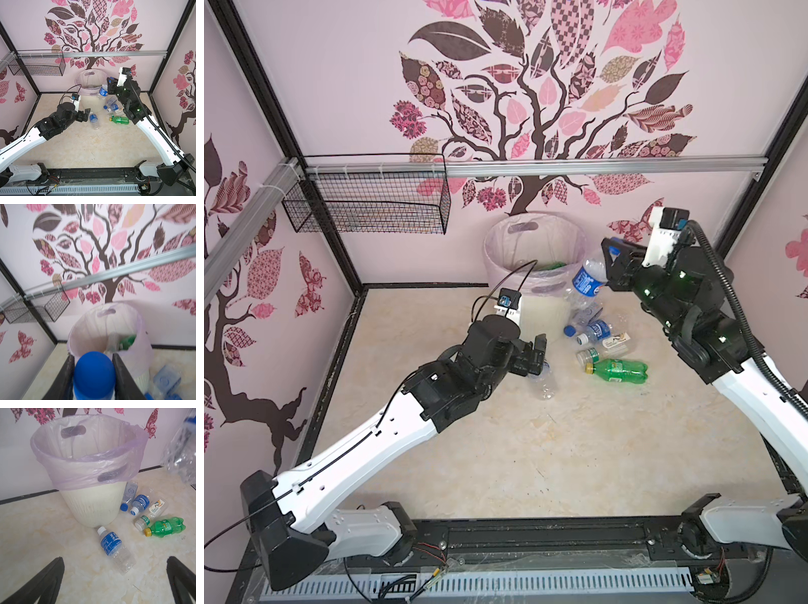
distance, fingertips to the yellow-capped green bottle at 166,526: 36.8 cm
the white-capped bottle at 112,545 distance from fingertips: 27.3 cm
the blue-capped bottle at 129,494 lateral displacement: Right by 7.3 cm
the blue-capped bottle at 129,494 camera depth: 49.8 cm
